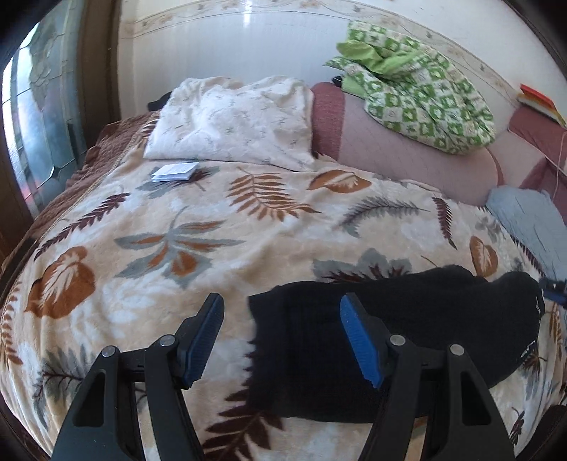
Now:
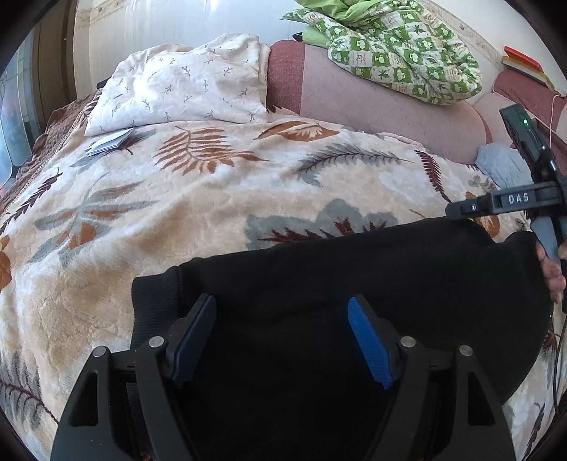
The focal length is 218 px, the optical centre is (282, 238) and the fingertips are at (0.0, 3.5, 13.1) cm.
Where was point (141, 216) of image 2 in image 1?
[235, 253]
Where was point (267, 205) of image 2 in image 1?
[325, 252]
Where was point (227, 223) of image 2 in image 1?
[300, 264]
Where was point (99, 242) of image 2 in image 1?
[211, 272]
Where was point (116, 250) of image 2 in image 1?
[227, 279]
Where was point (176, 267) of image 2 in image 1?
[280, 288]
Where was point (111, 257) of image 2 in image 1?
[223, 283]
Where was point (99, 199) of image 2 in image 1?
[188, 231]
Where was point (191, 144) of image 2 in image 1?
[256, 188]
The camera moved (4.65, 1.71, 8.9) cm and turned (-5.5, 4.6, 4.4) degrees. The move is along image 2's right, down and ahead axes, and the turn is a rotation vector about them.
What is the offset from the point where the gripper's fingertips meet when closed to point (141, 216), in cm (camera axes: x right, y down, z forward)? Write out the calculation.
Match in image 1: (235, 253)
Lens distortion: too large to triangulate
Depth by eye ≈ 15.9 cm
Right of the camera ≈ -12.2 cm
Down from the camera ≈ -1.9 cm
Offset = (right, down, depth) - fingertips = (-12.2, -1.9, 15.9) - (0.0, 3.5, 13.1) = (-12.2, -5.4, 2.8) cm
Between the fingers? no
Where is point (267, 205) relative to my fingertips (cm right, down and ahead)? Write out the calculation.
Match in image 1: (325, 252)
Lens distortion: small
Without the rotation = (325, 252) rotated by (5.5, -4.6, -4.4) degrees = (307, 228)
Shift in x = 307 - 267 = 40 px
Pixels from centre = 307 - 282 = 25 px
Depth = (focal length · move right - pixels from centre · move ahead) / shift = (218 · 4.65 - 25 · 8.9) / 40 = (1013.7 - 222.5) / 40 = 791.2 / 40 = 19.8 cm
Right of the camera = (x - centre x) · depth / focal length = (267 - 282) · 19.8 / 218 = -1.4 cm
Down from the camera = (y - centre y) · depth / focal length = (205 - 238) · 19.8 / 218 = -3.0 cm
Offset = (right, down, depth) - fingertips = (-1.4, -3.0, 19.8) - (0.0, 3.5, 13.1) = (-1.4, -6.5, 6.7) cm
Between the fingers? no
